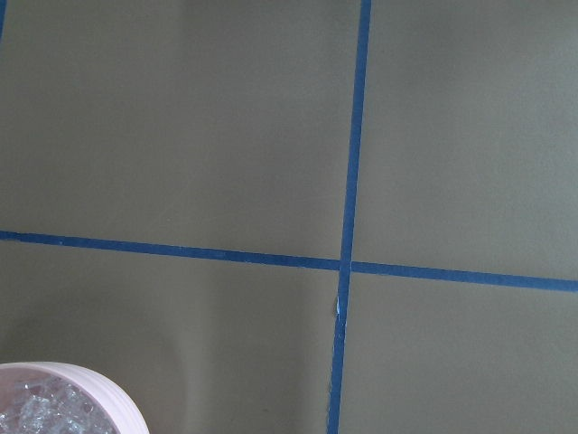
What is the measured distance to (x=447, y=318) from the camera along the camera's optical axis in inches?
14.88

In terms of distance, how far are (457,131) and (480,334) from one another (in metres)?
0.187

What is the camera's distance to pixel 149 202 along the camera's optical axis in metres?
0.422

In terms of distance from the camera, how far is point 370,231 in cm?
39.3

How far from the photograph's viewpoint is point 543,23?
0.394m

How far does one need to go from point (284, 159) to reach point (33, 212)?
26.8 cm

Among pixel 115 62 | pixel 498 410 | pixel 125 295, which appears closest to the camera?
pixel 498 410

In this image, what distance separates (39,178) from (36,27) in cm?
17.0

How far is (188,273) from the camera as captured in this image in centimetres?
41.0

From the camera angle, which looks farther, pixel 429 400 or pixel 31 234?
pixel 31 234

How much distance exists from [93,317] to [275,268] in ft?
0.624

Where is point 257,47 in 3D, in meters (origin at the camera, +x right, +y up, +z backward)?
(-0.033, 0.171, -0.425)

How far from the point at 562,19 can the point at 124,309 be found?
19.91 inches

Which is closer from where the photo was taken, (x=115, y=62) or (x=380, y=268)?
(x=380, y=268)

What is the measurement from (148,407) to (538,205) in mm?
410

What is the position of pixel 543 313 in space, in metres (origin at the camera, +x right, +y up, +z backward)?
(0.224, -0.086, -0.369)

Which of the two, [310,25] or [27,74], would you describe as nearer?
[310,25]

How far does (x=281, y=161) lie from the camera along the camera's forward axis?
1.345 ft

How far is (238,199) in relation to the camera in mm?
411

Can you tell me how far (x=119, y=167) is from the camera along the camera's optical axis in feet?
1.410

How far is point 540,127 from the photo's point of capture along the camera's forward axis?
0.385 meters

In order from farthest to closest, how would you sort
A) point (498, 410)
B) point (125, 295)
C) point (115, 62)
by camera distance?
point (115, 62)
point (125, 295)
point (498, 410)

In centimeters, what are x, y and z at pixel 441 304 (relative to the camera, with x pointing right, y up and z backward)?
(13.7, -8.1, -38.0)
